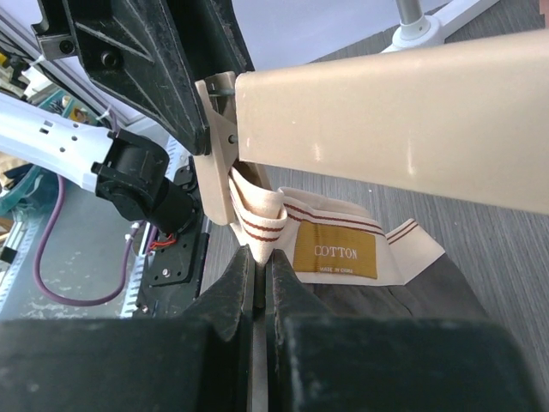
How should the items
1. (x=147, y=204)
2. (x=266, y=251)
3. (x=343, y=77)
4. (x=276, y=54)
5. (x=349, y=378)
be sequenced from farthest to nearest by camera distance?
(x=276, y=54) > (x=147, y=204) > (x=266, y=251) > (x=343, y=77) > (x=349, y=378)

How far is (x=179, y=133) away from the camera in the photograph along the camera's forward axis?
13.5cm

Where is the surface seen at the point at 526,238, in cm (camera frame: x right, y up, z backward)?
(20.6, -2.6, -30.5)

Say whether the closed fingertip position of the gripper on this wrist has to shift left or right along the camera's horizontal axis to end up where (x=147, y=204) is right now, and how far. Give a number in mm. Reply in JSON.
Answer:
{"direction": "left", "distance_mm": 147}

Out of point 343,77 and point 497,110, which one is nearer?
point 497,110

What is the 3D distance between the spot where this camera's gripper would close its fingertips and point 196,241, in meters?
0.357

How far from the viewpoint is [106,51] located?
16.0 centimetres

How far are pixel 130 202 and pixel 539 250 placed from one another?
1.317 ft

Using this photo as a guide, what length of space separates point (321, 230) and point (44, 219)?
2.529ft

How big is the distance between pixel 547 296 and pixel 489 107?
286 mm

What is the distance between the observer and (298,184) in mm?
464

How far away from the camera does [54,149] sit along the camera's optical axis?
0.387m

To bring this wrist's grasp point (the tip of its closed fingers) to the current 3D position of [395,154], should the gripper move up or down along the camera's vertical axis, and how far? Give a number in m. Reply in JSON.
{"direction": "up", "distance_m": 0.031}

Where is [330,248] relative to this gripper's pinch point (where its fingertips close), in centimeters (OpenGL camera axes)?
(3.1, 0.1, -1.6)

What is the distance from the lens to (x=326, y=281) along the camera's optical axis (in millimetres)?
161

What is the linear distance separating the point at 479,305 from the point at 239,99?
10.64 inches

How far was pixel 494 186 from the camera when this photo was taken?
2.55 inches

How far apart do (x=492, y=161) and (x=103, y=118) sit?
0.812 metres

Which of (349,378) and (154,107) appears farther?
(154,107)

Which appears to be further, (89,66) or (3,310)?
(3,310)

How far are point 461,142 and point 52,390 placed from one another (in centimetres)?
6.9

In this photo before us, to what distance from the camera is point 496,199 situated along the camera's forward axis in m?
0.065

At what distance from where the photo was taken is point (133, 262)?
21.32 inches

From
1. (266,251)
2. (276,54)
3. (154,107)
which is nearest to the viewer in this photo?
(266,251)

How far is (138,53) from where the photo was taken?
0.448 ft

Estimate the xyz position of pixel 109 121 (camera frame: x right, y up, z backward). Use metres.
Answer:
(-0.342, 0.175, -0.760)

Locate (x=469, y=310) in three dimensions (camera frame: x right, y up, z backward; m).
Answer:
(0.153, -0.082, -0.290)
